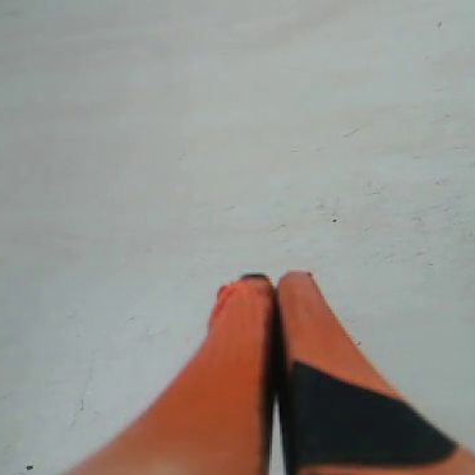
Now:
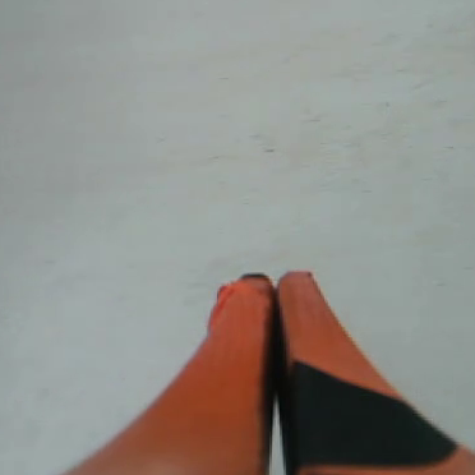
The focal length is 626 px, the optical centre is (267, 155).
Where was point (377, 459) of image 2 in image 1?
on the gripper
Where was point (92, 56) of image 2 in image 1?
[166, 129]
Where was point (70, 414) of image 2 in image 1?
hidden
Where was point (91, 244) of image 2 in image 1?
[163, 306]
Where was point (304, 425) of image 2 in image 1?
on the gripper
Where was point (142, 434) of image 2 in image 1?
on the gripper
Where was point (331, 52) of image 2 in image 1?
[390, 130]
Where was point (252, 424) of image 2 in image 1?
on the gripper
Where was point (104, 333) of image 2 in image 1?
hidden
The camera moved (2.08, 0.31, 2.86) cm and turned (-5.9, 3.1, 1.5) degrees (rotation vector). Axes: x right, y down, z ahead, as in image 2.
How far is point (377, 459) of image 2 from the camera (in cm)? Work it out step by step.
In image 1: it moves with the camera, so can't triangulate
Depth ≈ 6.3 cm
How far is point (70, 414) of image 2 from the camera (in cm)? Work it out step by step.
In image 1: hidden, so can't triangulate
Depth ≈ 34.2 cm
